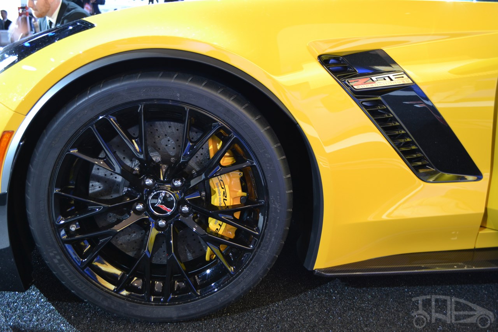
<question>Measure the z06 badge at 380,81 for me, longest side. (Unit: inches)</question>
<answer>5.8</answer>
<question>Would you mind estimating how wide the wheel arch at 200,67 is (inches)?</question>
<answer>28.0</answer>
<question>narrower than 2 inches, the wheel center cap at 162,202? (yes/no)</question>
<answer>No</answer>
